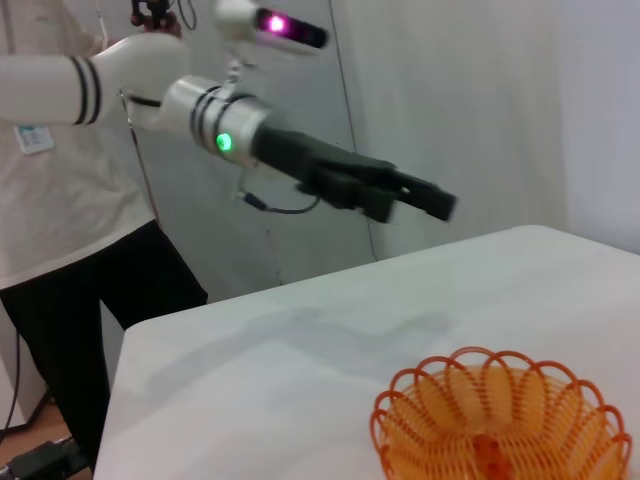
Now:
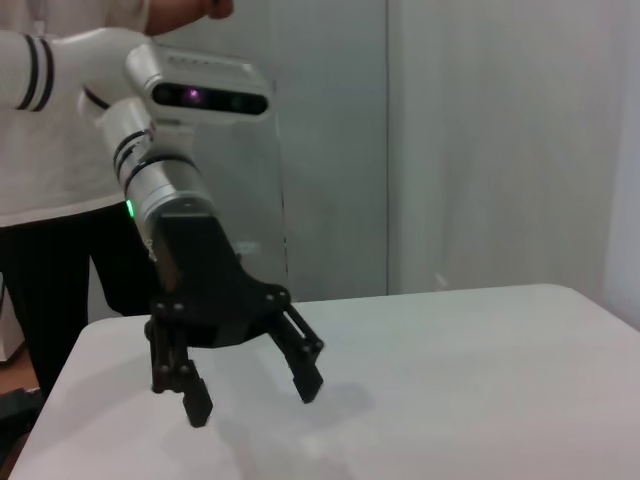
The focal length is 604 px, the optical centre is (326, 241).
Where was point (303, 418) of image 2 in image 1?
[335, 353]
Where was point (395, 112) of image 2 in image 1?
[357, 119]
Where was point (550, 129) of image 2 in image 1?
[499, 101]
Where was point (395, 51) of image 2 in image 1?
[347, 64]
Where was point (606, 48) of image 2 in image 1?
[532, 20]
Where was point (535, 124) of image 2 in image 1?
[485, 100]
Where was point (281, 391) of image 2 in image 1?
[311, 340]
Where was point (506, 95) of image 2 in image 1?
[455, 80]
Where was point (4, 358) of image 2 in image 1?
[23, 421]
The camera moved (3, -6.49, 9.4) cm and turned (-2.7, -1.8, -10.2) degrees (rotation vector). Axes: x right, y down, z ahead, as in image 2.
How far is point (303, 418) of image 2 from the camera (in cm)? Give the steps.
In image 1: (335, 353)
Lens distortion: small
Corrected for the turn = (335, 353) rotated by (2.7, 1.8, 10.2) degrees = (336, 325)
Shift in y = 325 - 418 = -93 px
Pixels from centre = 325 - 241 = 84 px
Depth = (focal length * move down - pixels from centre * move ahead) / shift = (604 * (-6.49) - 84 * 9.4) / (-93) = (-3919.96 - 789.6) / (-93) = -4709.56 / (-93) = 50.6 cm
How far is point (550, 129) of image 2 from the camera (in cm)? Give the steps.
In image 1: (499, 101)
Lens distortion: small
Corrected for the turn = (499, 101) rotated by (2.7, 1.8, 10.2) degrees = (547, 105)
Shift in y = 105 - 129 = -24 px
Pixels from centre = 105 - 241 = -136 px
Depth = (focal length * move down - pixels from centre * move ahead) / shift = (604 * (-6.49) - (-136) * 9.4) / (-24) = (-3919.96 - (-1278.4)) / (-24) = -2641.56 / (-24) = 110.1 cm
